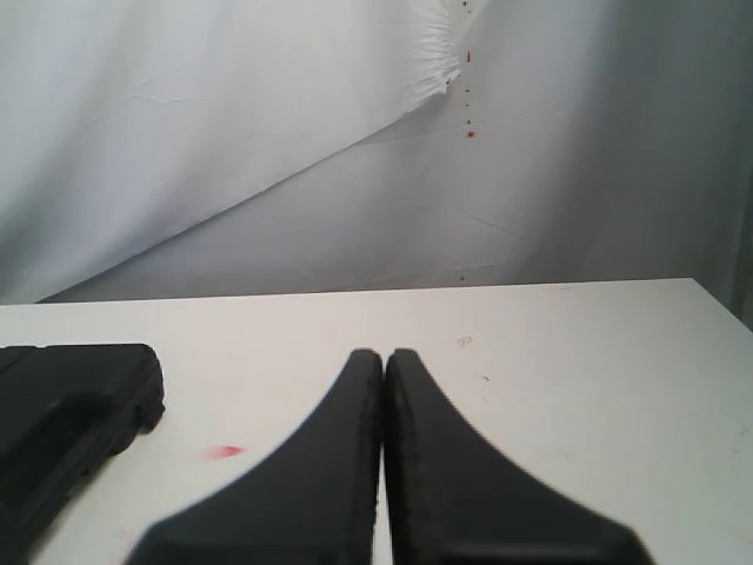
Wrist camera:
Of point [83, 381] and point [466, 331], point [83, 381] is higher.
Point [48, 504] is 3.0 centimetres above the table.
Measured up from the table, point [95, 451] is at 3.2 centimetres.
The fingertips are 22.7 centimetres off the table.
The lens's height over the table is 30.2 centimetres.
